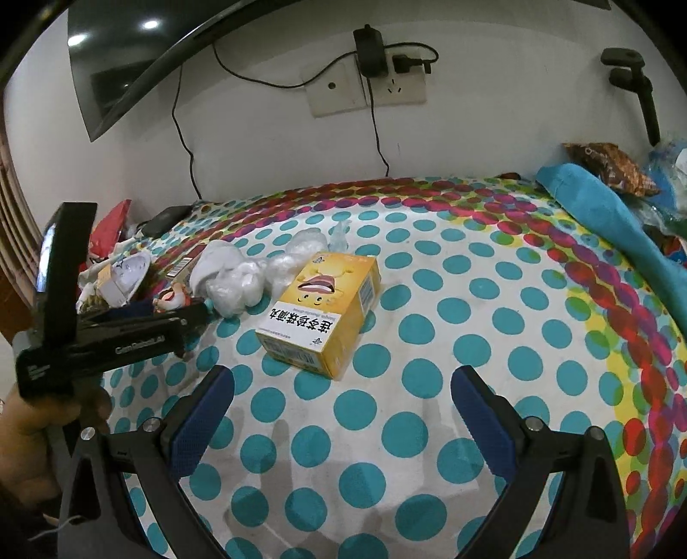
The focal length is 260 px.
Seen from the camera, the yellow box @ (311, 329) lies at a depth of 15.0 cm.
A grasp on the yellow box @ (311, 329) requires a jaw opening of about 5.7 cm.
